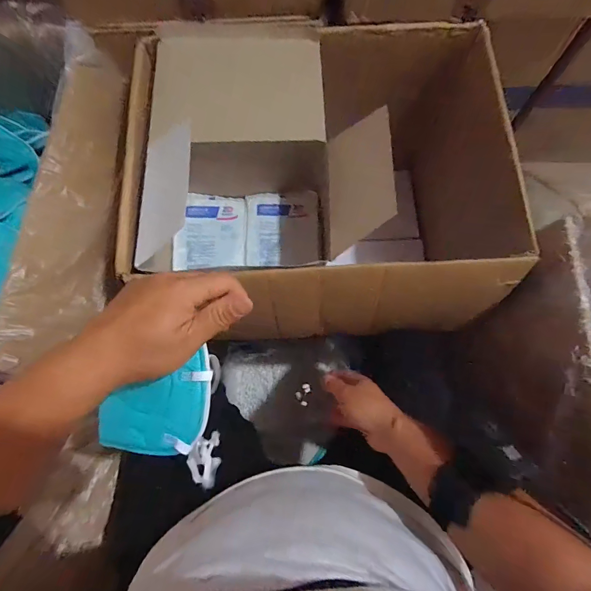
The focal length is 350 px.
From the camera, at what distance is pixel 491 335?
536mm

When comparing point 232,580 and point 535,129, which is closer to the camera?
point 232,580

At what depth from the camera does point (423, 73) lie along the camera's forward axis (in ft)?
2.05

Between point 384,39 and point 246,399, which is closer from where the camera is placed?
point 384,39

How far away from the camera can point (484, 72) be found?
1.958 feet

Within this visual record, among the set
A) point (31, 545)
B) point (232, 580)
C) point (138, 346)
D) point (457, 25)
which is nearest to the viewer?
point (138, 346)

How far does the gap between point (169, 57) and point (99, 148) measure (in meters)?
0.18

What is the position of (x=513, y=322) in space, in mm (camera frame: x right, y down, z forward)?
(314, 39, 510)

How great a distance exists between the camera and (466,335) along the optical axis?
56.9 centimetres

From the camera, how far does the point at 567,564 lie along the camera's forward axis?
0.24 meters

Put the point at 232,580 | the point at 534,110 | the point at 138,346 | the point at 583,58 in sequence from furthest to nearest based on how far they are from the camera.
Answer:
the point at 534,110, the point at 583,58, the point at 232,580, the point at 138,346

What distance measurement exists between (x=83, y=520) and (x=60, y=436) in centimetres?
32.7

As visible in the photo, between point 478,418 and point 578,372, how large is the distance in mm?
158

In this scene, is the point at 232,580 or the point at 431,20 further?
the point at 431,20

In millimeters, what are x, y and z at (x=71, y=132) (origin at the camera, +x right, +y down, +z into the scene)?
(-341, -249, 538)

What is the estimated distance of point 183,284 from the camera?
0.808 ft

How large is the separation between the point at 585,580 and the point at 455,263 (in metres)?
0.33

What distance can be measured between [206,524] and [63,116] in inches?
23.14

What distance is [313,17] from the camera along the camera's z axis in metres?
0.57

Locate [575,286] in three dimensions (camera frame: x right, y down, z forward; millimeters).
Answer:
(350, -11, 442)

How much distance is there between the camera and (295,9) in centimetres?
56.5

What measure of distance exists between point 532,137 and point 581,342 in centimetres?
58.4

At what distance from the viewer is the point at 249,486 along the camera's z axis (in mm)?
355
